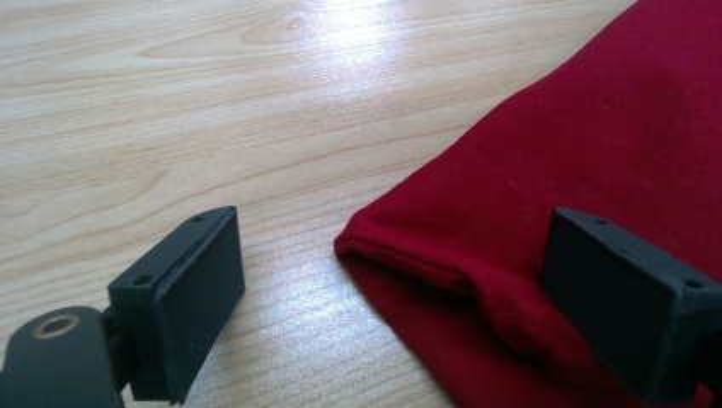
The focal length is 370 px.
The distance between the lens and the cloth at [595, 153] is 10.7 cm.
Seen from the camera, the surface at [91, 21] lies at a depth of 15.8 cm.
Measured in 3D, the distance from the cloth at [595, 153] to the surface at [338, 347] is 9.1 cm.
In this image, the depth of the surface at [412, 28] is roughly 15.8 cm.
